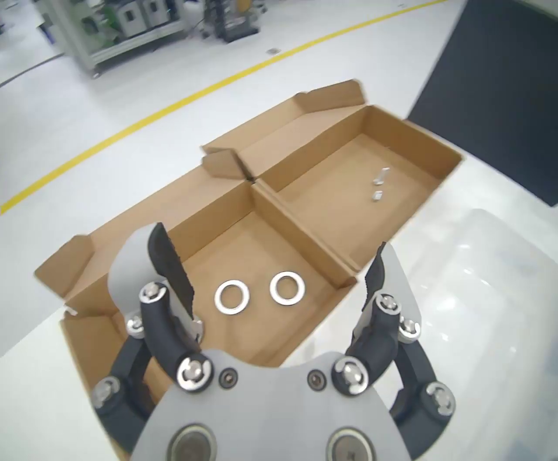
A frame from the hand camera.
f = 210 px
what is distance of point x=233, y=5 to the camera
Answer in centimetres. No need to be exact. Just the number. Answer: 206
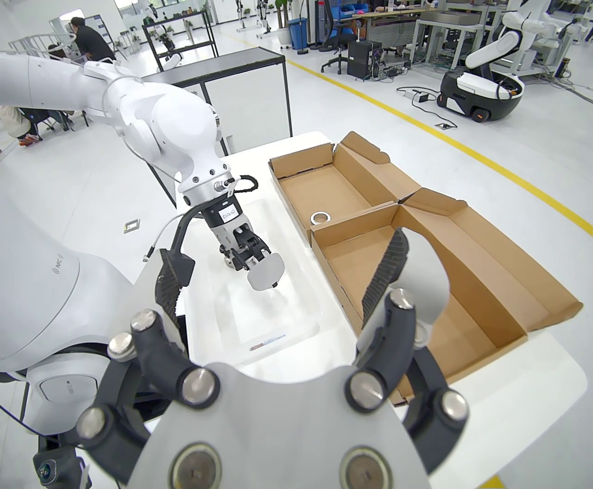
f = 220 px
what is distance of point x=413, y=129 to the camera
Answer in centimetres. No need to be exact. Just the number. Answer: 209
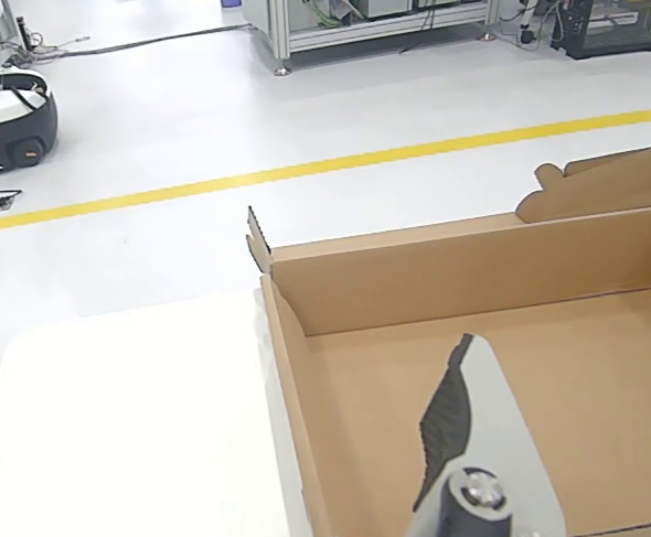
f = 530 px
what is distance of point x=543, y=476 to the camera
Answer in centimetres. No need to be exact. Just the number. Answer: 9
